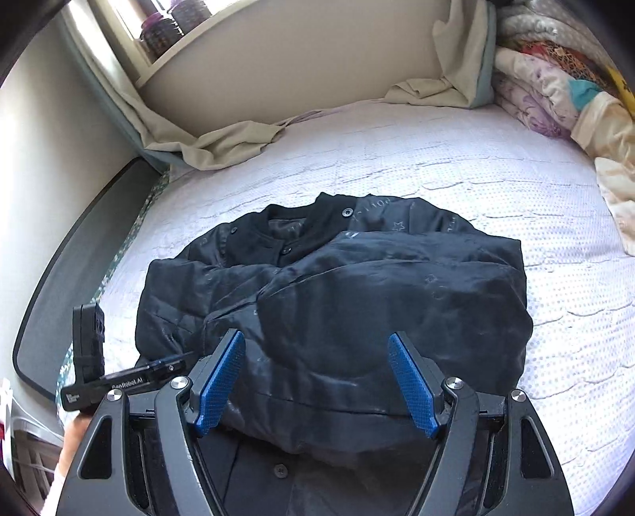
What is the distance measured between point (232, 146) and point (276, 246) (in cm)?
57.3

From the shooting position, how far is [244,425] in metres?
0.162

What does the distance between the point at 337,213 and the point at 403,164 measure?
0.558 ft

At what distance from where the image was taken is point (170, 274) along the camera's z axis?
1.130 ft

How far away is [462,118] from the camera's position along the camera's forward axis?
1.342ft

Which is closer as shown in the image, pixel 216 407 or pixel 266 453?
pixel 216 407

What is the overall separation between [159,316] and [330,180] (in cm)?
38.2

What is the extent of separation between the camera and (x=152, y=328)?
0.312 meters

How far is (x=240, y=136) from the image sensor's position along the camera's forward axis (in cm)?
70.0

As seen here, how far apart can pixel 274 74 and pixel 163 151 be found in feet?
1.581

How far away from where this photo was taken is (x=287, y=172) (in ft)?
1.683

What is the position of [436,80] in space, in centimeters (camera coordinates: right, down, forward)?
(37.9, -59.2, 51.1)

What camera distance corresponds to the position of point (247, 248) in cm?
35.4

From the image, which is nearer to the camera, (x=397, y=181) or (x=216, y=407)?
(x=216, y=407)

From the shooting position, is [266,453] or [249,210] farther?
[249,210]

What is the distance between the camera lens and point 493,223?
0.787 ft

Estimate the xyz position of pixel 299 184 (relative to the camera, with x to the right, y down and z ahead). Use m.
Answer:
(-0.030, -0.174, 0.467)

